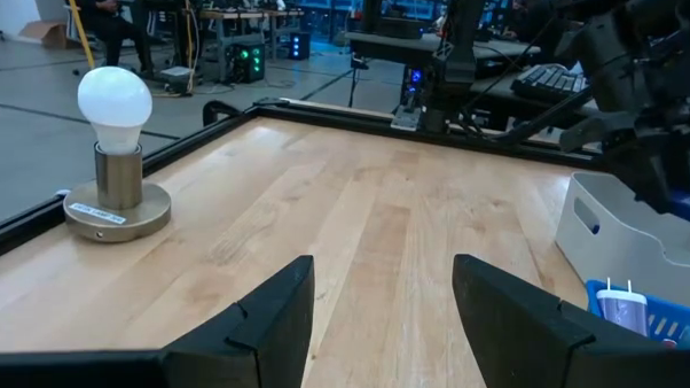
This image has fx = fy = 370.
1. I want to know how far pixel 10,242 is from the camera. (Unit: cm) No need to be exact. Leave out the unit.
34
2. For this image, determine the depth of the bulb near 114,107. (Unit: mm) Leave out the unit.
326
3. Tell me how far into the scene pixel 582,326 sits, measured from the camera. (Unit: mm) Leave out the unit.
63
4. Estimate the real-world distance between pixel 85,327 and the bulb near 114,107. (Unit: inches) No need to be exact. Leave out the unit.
7
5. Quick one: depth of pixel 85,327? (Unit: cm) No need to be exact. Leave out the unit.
27
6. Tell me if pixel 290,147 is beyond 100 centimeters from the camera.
No
